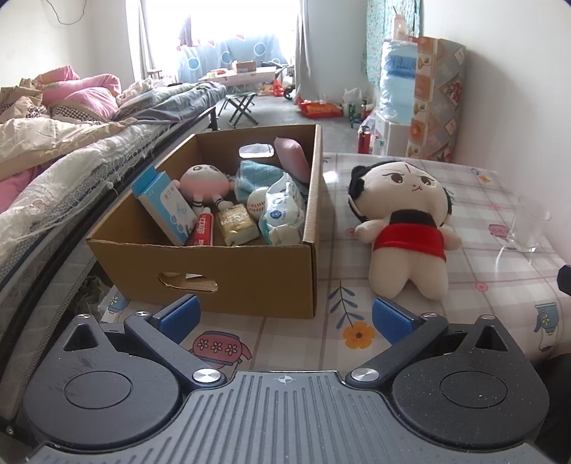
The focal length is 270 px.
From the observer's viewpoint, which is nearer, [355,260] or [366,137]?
[355,260]

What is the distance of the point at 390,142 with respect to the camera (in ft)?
3.655

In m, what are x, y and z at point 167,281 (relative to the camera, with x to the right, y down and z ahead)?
(-0.141, 0.055, 0.291)

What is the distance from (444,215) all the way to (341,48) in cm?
245.8

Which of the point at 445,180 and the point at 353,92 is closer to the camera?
the point at 445,180

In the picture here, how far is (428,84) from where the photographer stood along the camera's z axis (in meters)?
0.753

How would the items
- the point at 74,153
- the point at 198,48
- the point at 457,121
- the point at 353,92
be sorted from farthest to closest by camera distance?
the point at 198,48 > the point at 353,92 > the point at 457,121 > the point at 74,153

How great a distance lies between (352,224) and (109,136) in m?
0.666

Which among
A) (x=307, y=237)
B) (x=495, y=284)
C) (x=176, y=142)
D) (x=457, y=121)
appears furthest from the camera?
(x=176, y=142)

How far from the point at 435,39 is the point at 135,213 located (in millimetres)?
1008

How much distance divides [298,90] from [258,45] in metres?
1.504

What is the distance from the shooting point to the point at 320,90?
233.5 cm

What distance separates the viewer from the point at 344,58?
2089mm

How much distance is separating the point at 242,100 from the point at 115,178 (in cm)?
196.7

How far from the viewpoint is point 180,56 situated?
3.079m

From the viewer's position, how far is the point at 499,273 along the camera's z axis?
0.301 meters

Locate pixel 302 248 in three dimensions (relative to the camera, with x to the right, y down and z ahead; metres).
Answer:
(0.013, 0.011, 0.223)

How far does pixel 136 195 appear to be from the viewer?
1.130ft

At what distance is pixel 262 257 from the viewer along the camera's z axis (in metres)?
0.233

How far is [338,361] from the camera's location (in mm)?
244

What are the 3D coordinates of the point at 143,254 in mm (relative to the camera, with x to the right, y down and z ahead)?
(-150, 20, 251)

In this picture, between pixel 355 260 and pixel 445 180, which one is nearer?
pixel 355 260

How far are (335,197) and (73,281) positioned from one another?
2.135ft
